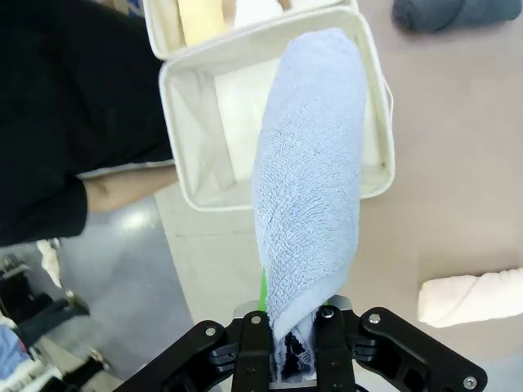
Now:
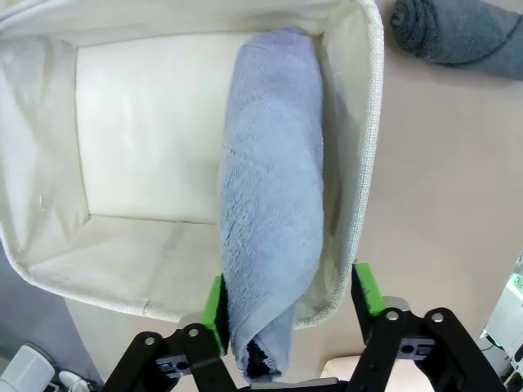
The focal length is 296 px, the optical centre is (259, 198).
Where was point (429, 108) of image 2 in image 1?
[442, 64]
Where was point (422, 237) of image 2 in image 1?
[471, 159]
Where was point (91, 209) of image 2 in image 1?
[236, 177]
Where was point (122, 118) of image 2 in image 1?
[252, 114]
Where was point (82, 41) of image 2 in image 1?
[216, 70]
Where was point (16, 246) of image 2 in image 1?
[190, 191]
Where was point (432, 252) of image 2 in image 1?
[484, 172]
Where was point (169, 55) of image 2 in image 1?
[273, 71]
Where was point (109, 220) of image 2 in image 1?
[250, 181]
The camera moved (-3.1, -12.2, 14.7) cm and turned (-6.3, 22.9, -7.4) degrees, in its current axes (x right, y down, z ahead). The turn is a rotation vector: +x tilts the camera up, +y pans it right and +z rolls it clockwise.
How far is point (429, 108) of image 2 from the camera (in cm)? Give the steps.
In image 1: (442, 64)
Lens distortion: too large to triangulate
Depth ≈ 26.5 cm
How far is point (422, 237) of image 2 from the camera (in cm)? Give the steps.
In image 1: (471, 159)
Lens distortion: too large to triangulate
Depth ≈ 31.9 cm
